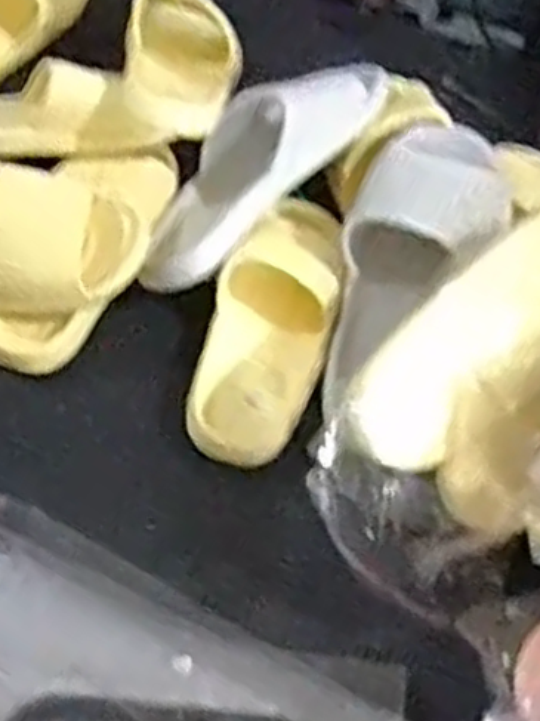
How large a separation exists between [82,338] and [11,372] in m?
0.063

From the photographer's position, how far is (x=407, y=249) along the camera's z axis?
0.752 m

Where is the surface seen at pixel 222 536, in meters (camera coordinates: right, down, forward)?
(-0.034, 0.128, 0.685)

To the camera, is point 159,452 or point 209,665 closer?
point 209,665

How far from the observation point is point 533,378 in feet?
2.268

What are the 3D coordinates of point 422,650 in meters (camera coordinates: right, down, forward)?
(0.102, 0.196, 0.642)

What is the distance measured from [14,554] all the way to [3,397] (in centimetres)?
13.7

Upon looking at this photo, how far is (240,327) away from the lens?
2.531 feet

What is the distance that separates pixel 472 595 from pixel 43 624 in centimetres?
29.2

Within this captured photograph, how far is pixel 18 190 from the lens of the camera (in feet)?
2.332

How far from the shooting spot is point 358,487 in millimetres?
626

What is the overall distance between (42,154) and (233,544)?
36.9cm

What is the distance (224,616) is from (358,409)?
171 millimetres

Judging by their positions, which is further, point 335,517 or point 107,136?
point 107,136

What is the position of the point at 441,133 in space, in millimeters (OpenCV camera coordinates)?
(136, -181, 829)

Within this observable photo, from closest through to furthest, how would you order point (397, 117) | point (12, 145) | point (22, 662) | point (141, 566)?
point (22, 662)
point (141, 566)
point (12, 145)
point (397, 117)

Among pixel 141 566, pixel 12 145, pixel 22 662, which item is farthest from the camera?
pixel 12 145

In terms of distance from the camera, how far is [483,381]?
679 millimetres

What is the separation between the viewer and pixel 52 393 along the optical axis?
742mm

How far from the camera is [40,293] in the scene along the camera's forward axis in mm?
729

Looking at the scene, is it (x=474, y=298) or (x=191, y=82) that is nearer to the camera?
(x=474, y=298)

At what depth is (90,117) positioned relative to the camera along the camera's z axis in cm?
81.5

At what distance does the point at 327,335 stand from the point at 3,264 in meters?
0.259
